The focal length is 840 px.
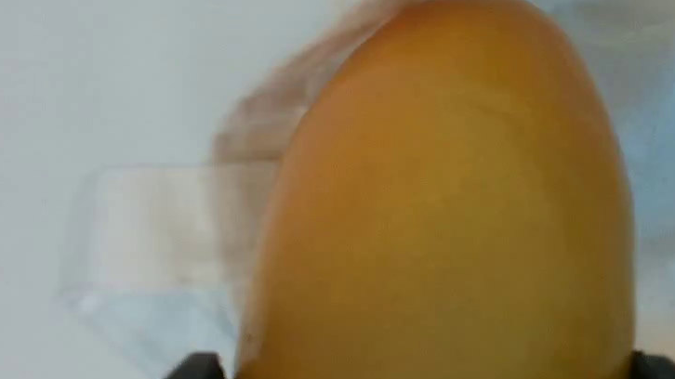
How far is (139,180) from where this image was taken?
181 millimetres

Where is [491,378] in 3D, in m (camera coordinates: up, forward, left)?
(-0.021, 0.092, -0.017)

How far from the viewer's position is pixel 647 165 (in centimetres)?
21.9

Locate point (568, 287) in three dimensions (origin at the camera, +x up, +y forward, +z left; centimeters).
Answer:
(-1.2, 9.9, -2.8)

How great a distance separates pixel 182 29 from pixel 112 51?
0.025m

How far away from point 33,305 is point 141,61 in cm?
8.8

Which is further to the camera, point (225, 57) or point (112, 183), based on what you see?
point (225, 57)

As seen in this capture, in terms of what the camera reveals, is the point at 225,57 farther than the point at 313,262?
Yes

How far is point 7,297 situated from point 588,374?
0.237m

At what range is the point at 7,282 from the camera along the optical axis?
290 mm

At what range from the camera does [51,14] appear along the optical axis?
28.7 centimetres

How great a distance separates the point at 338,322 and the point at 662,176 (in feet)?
0.503

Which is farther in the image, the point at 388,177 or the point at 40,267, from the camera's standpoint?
the point at 40,267

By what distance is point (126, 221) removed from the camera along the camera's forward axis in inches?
7.17

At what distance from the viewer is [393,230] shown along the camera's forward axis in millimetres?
95

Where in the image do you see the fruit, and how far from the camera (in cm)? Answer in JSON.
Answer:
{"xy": [443, 266], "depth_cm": 9.4}

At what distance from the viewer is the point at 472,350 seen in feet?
0.301

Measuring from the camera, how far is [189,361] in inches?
4.45
